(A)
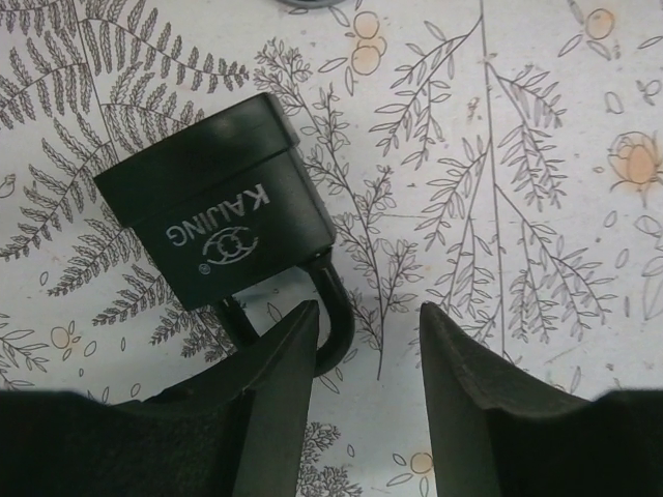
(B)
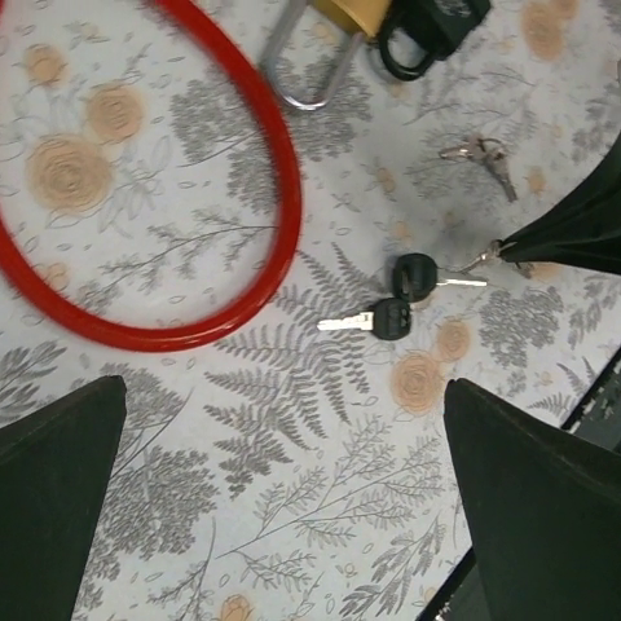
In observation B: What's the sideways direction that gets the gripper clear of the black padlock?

left

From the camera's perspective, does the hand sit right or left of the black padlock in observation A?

right

